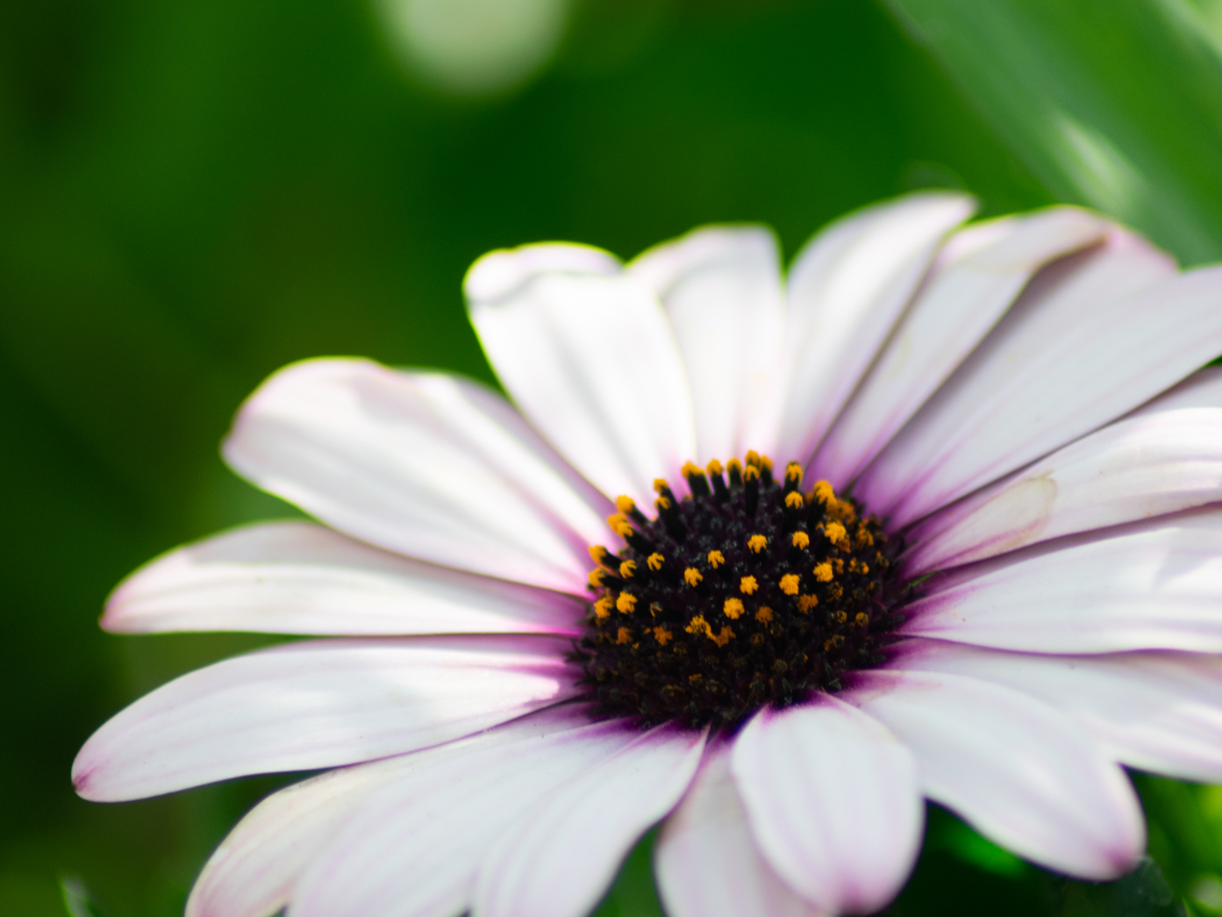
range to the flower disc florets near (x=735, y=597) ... 14 cm
